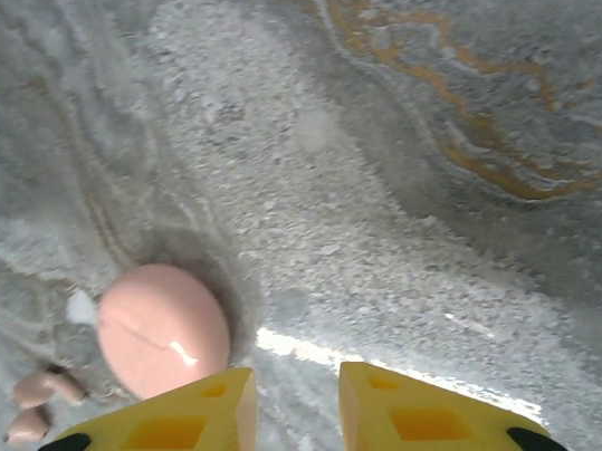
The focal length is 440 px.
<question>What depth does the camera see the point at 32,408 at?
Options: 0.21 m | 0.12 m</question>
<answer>0.21 m</answer>
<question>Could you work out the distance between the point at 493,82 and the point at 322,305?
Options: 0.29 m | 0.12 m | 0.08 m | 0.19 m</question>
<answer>0.08 m</answer>
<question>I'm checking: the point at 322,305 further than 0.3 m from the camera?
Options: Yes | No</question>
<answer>No</answer>
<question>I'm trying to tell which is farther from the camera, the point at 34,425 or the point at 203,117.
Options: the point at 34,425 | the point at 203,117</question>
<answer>the point at 34,425</answer>
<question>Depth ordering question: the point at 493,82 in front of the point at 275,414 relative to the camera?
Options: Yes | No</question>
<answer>Yes</answer>
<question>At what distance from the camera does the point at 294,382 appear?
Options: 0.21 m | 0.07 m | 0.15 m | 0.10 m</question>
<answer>0.15 m</answer>
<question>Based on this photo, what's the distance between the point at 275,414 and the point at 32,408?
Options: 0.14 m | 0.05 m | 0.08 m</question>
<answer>0.14 m</answer>
